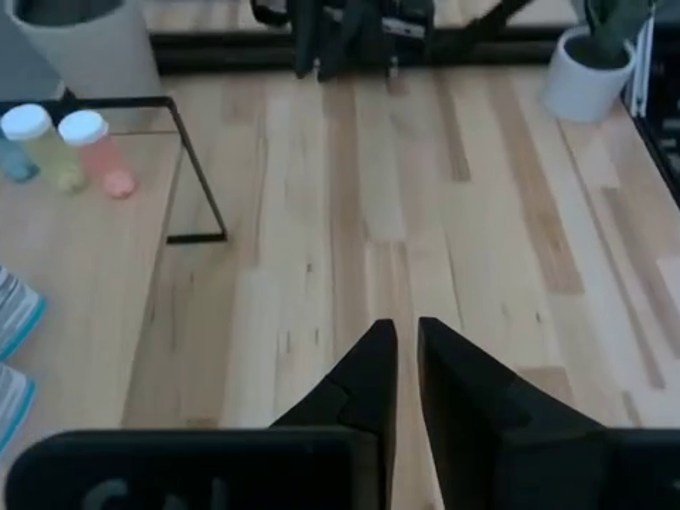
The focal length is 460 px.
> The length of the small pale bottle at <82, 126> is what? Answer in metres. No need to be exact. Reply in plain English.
It's 0.06 m long.
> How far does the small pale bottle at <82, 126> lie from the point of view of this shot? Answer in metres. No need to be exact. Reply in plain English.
0.29 m, roughly.
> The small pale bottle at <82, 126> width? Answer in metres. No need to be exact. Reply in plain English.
Just about 0.03 m.
